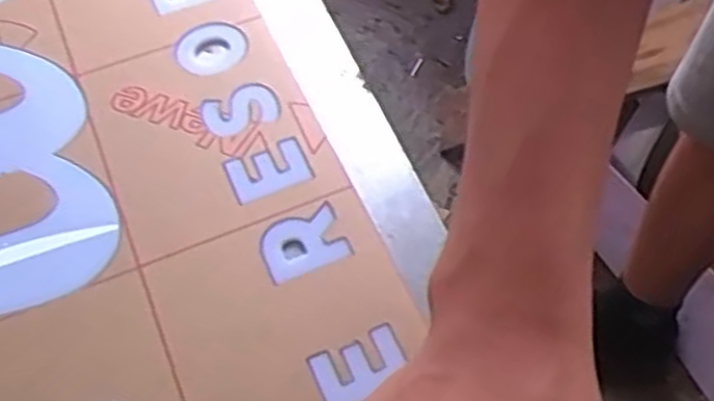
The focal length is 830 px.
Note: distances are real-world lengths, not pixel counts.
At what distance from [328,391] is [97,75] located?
165mm

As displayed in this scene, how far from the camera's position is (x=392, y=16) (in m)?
1.429

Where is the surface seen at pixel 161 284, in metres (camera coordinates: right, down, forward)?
(-0.068, 0.029, 0.294)

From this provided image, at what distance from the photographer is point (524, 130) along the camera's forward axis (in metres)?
0.231

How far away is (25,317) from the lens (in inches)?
11.26

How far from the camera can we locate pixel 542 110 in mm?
230

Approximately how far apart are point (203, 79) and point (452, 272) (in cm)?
15.0

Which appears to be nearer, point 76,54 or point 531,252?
point 531,252

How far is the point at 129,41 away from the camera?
1.148 feet

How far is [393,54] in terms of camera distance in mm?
1377

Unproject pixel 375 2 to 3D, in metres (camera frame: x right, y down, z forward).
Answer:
(0.032, -0.344, 1.440)

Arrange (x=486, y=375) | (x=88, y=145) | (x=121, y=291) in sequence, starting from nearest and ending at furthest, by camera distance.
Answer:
(x=486, y=375) → (x=121, y=291) → (x=88, y=145)

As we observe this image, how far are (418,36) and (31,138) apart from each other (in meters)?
1.119

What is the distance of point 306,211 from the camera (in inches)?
12.00

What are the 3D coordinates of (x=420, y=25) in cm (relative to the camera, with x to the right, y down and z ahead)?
(11.0, -30.1, 142.4)

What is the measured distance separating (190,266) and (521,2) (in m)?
0.145

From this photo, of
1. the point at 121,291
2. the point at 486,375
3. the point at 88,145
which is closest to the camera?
the point at 486,375

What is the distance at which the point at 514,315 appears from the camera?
0.729 ft

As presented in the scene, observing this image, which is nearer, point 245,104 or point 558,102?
point 558,102

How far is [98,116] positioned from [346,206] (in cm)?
10.7

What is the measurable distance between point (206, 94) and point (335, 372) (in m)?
0.129

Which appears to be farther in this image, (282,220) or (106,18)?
(106,18)

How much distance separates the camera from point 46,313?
28.7cm
